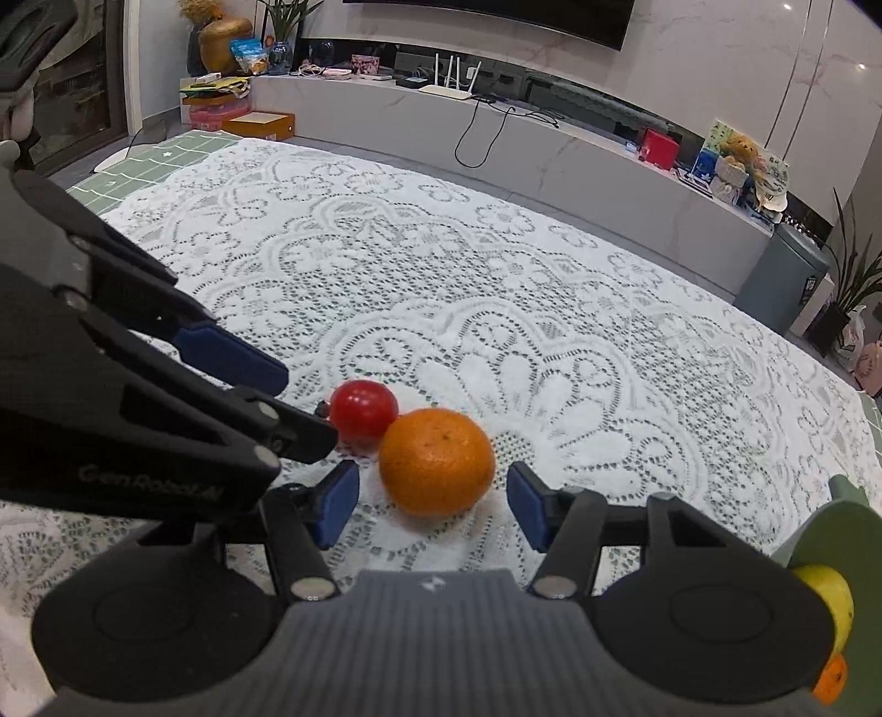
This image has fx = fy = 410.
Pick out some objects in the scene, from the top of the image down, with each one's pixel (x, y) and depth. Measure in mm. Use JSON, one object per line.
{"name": "red box", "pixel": [210, 118], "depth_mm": 1530}
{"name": "orange cardboard box", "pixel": [265, 126], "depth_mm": 1498}
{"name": "teddy bear", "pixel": [738, 145], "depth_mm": 1117}
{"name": "red box", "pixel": [657, 149], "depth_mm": 1247}
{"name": "red cherry tomato", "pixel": [361, 411], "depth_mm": 179}
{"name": "orange fruit", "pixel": [433, 461], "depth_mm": 154}

